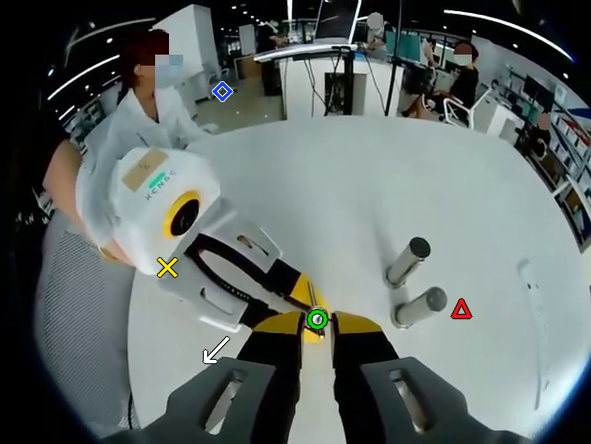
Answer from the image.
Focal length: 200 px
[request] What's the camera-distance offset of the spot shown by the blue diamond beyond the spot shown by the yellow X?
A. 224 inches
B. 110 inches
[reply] B.
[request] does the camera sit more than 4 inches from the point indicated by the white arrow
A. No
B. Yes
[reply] B.
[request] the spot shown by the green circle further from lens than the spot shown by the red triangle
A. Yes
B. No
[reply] B.
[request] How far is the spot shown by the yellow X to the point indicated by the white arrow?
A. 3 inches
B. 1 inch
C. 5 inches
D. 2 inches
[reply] C.
